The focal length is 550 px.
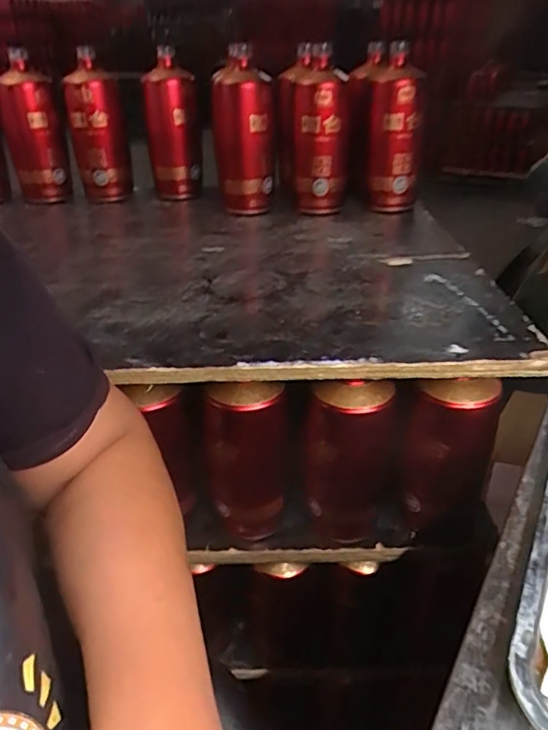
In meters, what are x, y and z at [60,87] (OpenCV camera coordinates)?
(-0.324, -0.421, 0.828)

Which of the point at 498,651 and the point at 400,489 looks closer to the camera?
the point at 498,651

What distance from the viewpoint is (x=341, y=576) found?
1.973 feet

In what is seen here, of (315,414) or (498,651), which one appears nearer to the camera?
(498,651)

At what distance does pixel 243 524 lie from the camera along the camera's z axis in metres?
0.56

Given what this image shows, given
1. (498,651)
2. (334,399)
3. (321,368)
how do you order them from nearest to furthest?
1. (498,651)
2. (321,368)
3. (334,399)

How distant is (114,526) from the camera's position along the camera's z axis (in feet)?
0.93

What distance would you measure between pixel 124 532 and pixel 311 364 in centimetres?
19.6

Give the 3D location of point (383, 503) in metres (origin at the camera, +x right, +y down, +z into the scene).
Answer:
(0.110, 0.139, 0.547)

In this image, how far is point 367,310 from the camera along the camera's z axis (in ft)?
1.66

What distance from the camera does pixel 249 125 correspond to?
2.461 feet

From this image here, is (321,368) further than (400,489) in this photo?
No

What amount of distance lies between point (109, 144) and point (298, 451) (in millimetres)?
609

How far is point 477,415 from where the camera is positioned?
0.46 metres

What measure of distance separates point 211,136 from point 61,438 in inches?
26.69

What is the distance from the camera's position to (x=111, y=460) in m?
0.32

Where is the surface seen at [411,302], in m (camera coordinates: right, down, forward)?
(0.130, -0.059, 0.517)

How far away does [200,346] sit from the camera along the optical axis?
1.480ft

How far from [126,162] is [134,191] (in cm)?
4.5

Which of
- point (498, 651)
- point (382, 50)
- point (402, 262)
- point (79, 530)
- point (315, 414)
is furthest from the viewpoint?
point (382, 50)

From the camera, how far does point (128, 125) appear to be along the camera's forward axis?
33.46 inches

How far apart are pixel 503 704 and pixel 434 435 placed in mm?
237

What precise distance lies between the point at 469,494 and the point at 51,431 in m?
0.39
